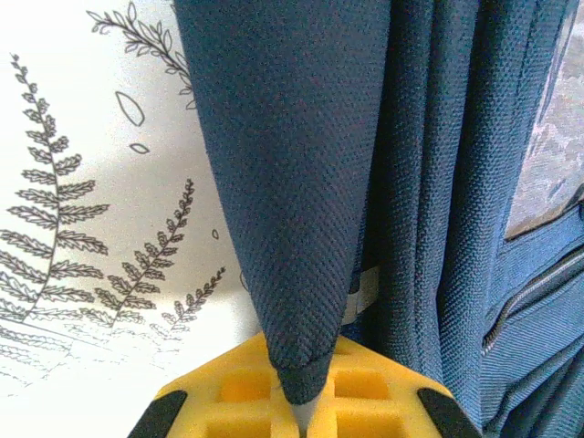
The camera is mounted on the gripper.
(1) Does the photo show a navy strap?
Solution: yes
